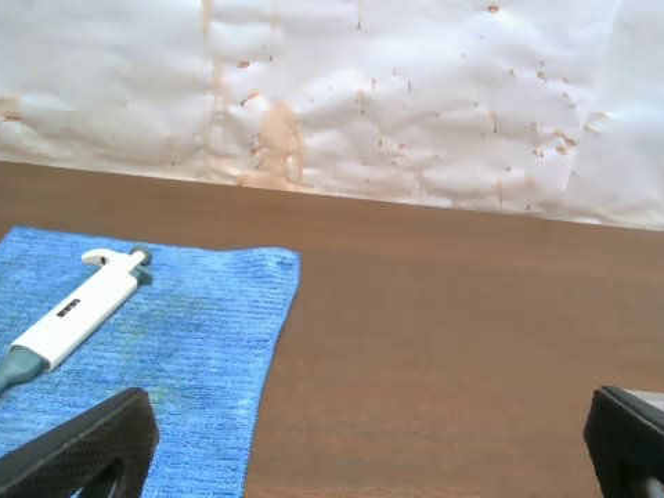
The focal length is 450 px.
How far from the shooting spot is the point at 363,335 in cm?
37.2

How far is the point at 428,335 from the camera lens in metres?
0.378

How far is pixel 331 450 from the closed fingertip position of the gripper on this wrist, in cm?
20.3

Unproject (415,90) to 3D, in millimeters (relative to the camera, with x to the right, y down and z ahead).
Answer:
(105, -197, 552)

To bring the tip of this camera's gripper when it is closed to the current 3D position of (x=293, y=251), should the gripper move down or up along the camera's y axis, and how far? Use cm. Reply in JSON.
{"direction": "up", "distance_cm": 3.4}

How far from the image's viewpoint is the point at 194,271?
0.430 meters

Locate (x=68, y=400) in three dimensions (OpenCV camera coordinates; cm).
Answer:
(-16.9, 9.7, 29.7)

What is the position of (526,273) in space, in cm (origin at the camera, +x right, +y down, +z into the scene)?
(21.3, 2.6, 47.7)

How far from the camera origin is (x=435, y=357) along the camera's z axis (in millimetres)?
356

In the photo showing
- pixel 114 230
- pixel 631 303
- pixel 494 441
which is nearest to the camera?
pixel 494 441

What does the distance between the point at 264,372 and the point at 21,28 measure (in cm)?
54.1

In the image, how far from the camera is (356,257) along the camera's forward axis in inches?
18.85

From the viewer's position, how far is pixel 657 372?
35.4 centimetres

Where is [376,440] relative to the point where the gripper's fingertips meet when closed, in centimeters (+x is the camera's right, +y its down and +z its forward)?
(2.3, 8.7, 19.0)

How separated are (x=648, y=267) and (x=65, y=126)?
0.758 metres

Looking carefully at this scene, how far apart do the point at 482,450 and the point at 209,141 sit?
494mm

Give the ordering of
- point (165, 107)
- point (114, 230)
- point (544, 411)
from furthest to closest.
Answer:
1. point (165, 107)
2. point (114, 230)
3. point (544, 411)

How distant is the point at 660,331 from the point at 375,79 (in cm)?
41.2

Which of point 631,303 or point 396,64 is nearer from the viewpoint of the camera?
point 631,303

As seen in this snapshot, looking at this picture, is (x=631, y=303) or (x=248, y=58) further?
(x=248, y=58)

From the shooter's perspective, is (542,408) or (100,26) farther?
(100,26)

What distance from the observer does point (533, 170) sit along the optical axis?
1.899 ft

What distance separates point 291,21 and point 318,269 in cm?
30.2

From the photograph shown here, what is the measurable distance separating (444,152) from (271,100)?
23.3cm

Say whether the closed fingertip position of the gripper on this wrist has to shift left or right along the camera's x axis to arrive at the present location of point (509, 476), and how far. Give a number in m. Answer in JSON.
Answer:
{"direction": "right", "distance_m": 0.104}

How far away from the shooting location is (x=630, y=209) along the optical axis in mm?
591

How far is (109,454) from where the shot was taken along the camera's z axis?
8.8 cm
